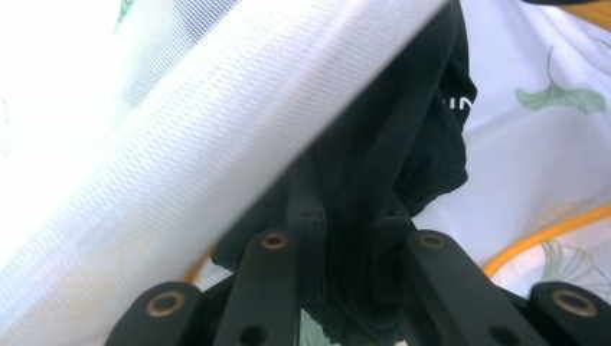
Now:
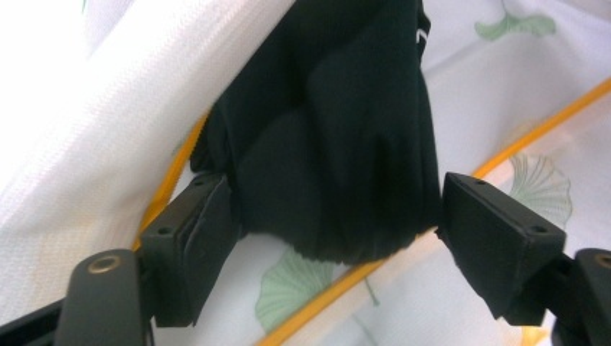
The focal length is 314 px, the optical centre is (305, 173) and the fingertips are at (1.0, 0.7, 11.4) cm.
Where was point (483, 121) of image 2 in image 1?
[517, 198]
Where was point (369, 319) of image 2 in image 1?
out of view
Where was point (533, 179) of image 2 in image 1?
[568, 273]
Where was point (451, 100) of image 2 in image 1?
[487, 168]
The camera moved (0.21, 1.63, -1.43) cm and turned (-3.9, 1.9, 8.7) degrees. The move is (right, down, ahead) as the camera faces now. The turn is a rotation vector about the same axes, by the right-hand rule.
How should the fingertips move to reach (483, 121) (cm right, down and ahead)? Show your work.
Match in image 1: (517, 198)
Lens distortion: small
With the camera's turn undone = (517, 198) rotated by (3.9, -1.9, -8.7) degrees = (502, 145)
Disparity in y = 145 - 121 = 24 px
Pixels from centre = 145 - 173 = -28 px
Depth = (focal length · move down - pixels from centre · move ahead) / disparity = (314 · 1.63 - (-28) · (-1.43)) / 24 = (511.82 - 40.04) / 24 = 471.78 / 24 = 19.7 cm
Right of the camera = (x - centre x) · depth / focal length = (483 - 305) · 19.7 / 314 = 11.2 cm
Down from the camera = (y - centre y) · depth / focal length = (121 - 173) · 19.7 / 314 = -3.3 cm
Offset = (right, down, depth) - fingertips = (11.2, -3.3, 19.7) - (1.0, 0.7, 11.4) = (10.2, -4.0, 8.3) cm
If I closed now, would that point be between the fingertips? no
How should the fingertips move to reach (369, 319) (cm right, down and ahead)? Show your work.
Match in image 1: out of view, so can't triangulate
Estimated depth ≈ 14.5 cm
Right of the camera = (x - centre x) · depth / focal length = (369 - 305) · 14.5 / 314 = 3.0 cm
Down from the camera = (y - centre y) · depth / focal length = (319 - 173) · 14.5 / 314 = 6.7 cm
Offset = (right, down, depth) - fingertips = (3.0, 6.7, 14.5) - (1.0, 0.7, 11.4) = (2.0, 6.0, 3.1) cm
If I closed now, would that point be between the fingertips? no
